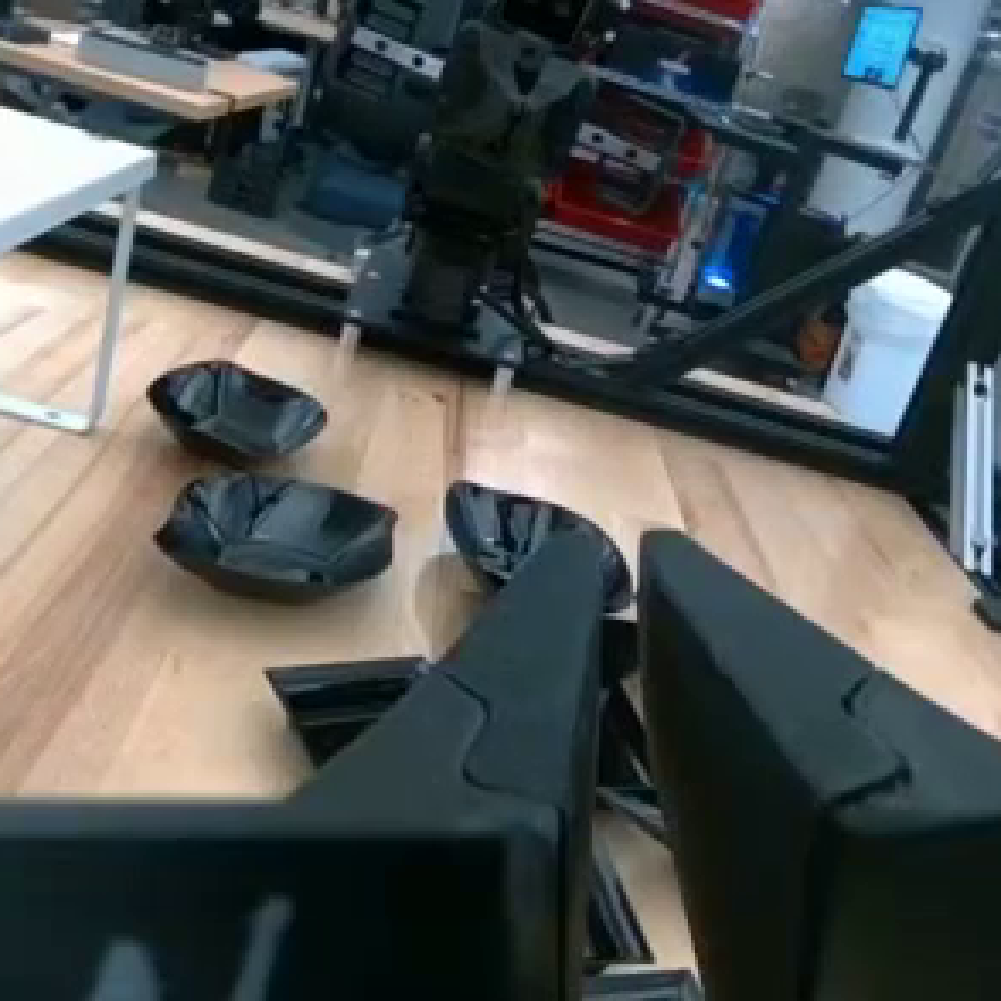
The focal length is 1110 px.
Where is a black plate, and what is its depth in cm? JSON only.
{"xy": [284, 539], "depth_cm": 44.0}
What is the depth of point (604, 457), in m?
0.690
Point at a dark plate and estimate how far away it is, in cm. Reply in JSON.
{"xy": [502, 522], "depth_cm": 51.7}
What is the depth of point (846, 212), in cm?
343.4
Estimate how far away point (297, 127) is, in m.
3.015
